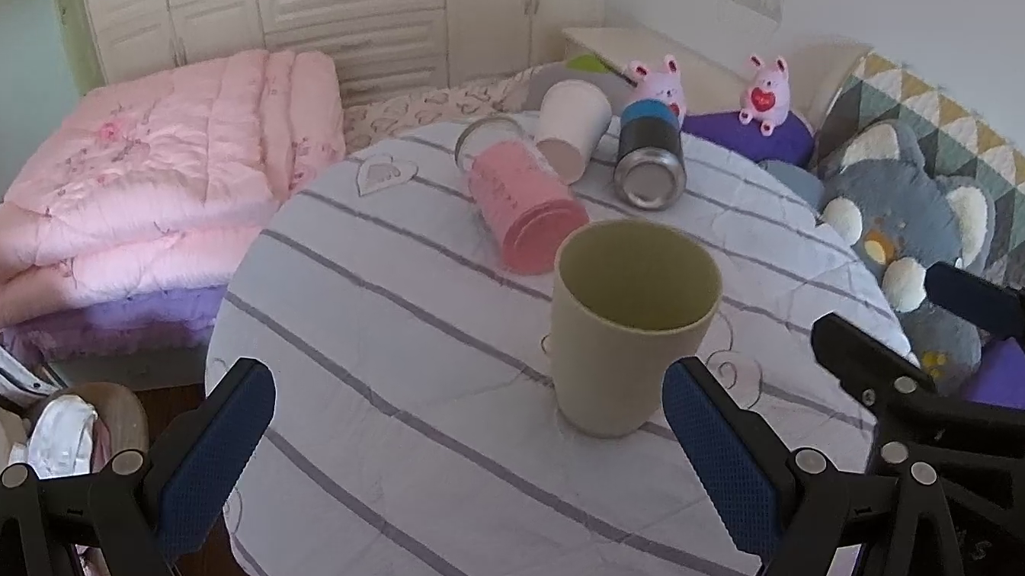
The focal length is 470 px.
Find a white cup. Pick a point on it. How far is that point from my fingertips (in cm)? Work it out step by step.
Where the fingertips would meet: at (463, 349), depth ≈ 13.1 cm
White cup: at (574, 115), depth ≈ 42.2 cm
Ahead = object depth − fingertip depth = 42.2 − 13.1 = 29.1 cm
Right of the fingertips ≈ 10.3 cm
Down from the fingertips ≈ -13.8 cm
Distance = √(ahead² + right² + down²) = √(29.1² + 10.3² + (-13.8)²) = 33.8 cm
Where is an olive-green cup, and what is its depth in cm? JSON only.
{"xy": [638, 290], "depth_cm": 23.4}
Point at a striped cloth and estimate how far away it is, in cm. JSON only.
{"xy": [460, 552], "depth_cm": 18.4}
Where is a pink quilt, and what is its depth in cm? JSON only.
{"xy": [160, 180], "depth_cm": 74.1}
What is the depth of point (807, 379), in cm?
24.1
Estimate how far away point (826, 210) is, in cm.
68.0
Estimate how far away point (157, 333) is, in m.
0.83
